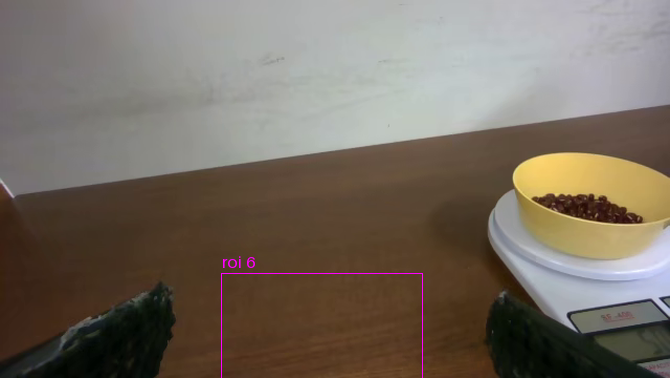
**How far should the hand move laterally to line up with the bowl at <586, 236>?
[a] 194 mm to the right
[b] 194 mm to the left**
[a]

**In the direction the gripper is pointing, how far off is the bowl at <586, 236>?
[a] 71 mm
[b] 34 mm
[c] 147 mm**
[c]

